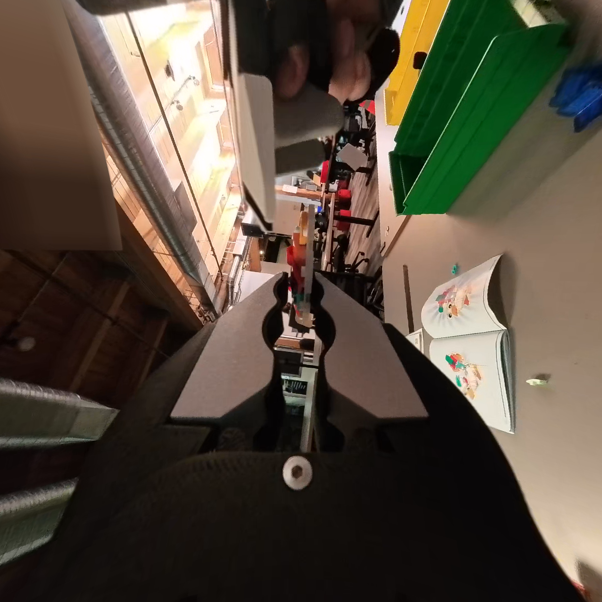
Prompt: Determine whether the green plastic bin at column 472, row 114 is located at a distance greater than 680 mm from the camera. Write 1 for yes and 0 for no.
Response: 0

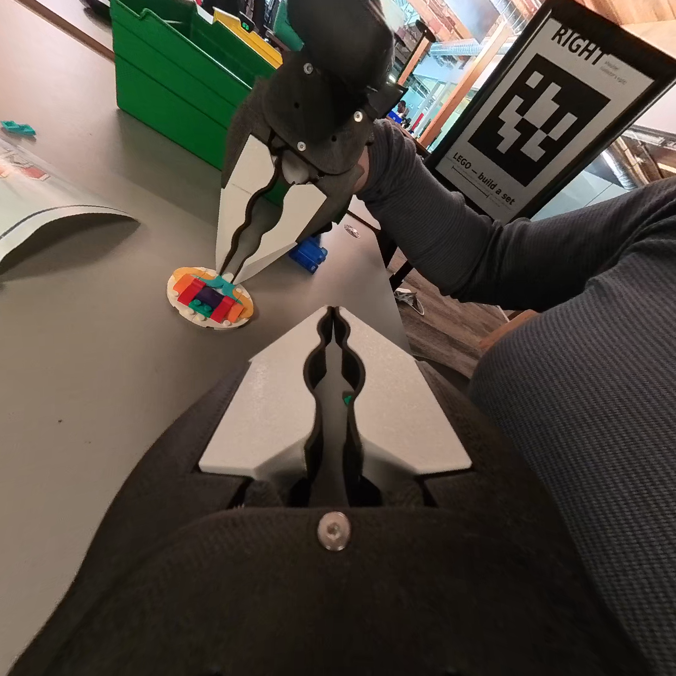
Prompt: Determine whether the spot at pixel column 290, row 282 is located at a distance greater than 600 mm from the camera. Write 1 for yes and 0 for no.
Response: 0

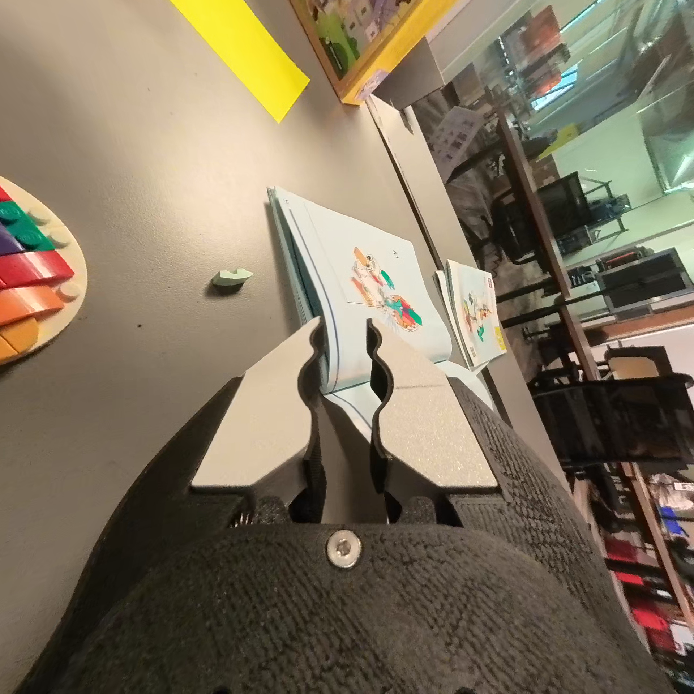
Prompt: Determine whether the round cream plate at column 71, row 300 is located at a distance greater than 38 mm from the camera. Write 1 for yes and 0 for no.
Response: 1

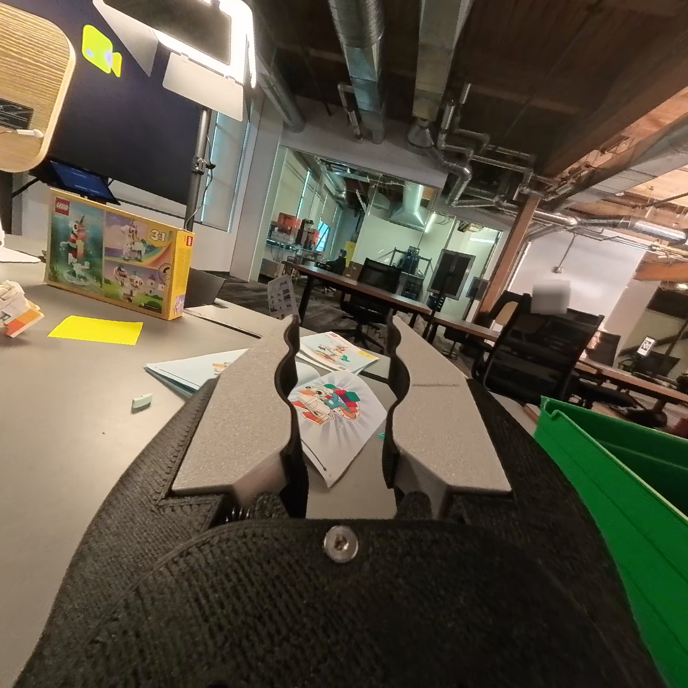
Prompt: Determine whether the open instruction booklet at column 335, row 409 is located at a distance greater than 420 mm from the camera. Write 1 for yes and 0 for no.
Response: 0

